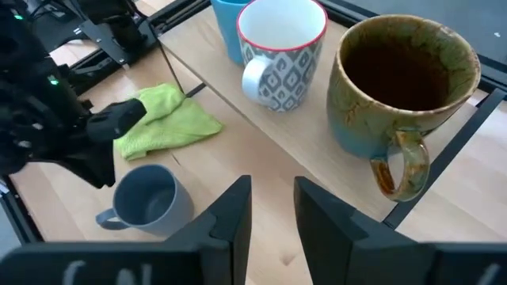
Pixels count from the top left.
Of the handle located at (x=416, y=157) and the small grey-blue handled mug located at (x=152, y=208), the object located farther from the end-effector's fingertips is the small grey-blue handled mug.
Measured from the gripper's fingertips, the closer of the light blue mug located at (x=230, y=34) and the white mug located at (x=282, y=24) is the white mug.
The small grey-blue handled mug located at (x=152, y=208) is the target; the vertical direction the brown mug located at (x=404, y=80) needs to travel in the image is down.
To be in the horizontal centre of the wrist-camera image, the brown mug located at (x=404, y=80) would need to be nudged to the left.
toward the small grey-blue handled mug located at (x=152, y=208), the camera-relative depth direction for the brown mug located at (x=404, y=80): farther
